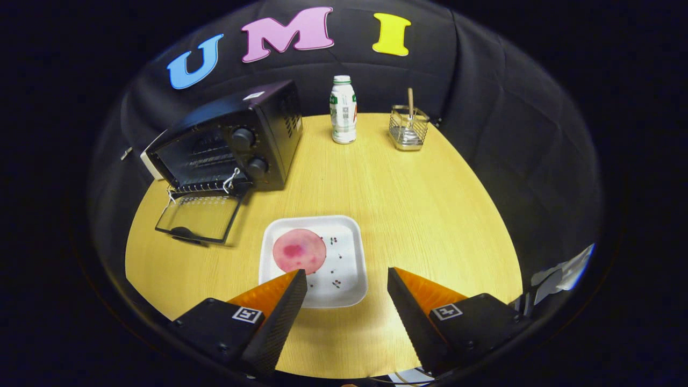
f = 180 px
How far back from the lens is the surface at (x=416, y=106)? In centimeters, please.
roughly 70.6 cm
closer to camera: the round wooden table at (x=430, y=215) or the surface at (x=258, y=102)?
the surface at (x=258, y=102)
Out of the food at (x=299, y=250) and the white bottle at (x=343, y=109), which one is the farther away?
the white bottle
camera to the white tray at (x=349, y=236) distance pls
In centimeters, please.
roughly 26.0 cm
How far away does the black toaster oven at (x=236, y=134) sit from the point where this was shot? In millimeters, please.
roughly 198 mm
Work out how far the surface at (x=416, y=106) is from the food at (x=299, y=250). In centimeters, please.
roughly 87.1 cm
